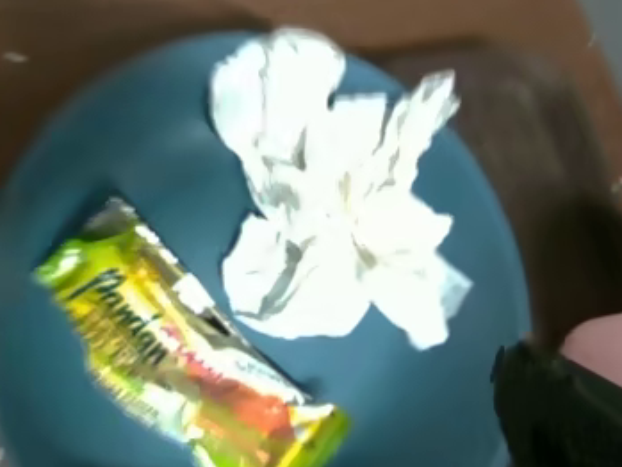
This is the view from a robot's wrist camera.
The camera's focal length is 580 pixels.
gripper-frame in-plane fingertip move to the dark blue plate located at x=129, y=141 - Left by 38 mm / down by 20 mm.
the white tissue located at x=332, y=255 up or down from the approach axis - Down.
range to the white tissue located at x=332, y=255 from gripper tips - 144 mm.
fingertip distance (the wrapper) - 124 mm.
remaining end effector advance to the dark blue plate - 141 mm.
